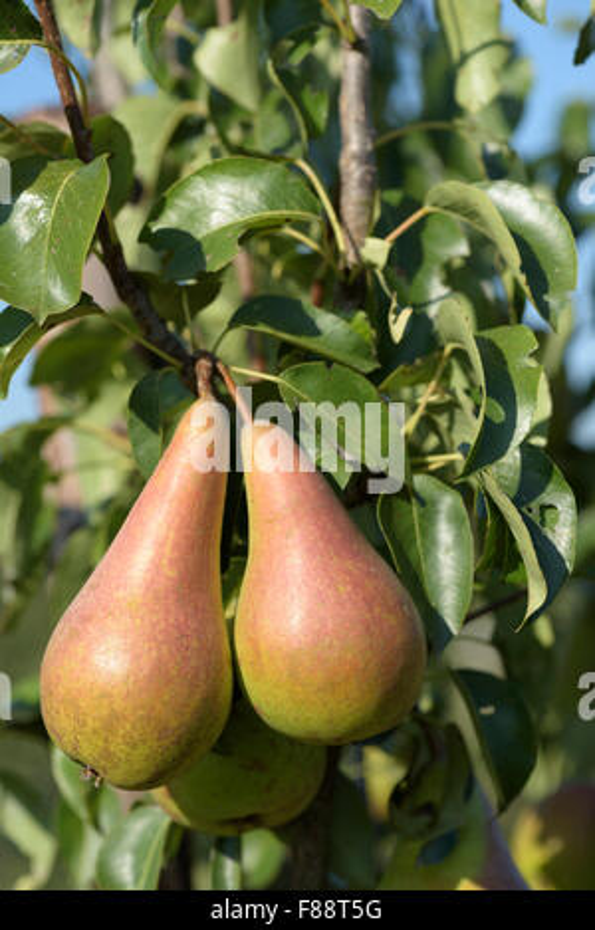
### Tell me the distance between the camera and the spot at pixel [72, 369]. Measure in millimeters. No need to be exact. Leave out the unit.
866

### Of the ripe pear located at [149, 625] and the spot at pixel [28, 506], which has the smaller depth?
ripe pear located at [149, 625]

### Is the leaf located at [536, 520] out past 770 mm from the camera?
no

